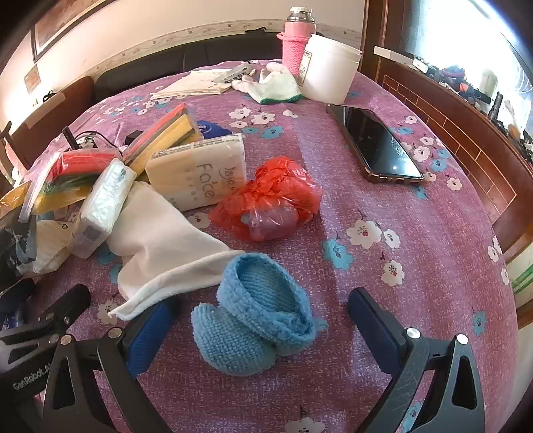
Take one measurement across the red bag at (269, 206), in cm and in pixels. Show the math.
True size: about 6.1 cm
Edge pixels: (237, 235), (308, 173)
Size in the image = sqrt((308 - 237)^2 + (235 - 173)^2) = 94 px
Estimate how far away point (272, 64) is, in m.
0.26
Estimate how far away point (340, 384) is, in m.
0.08
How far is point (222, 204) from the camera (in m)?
0.13
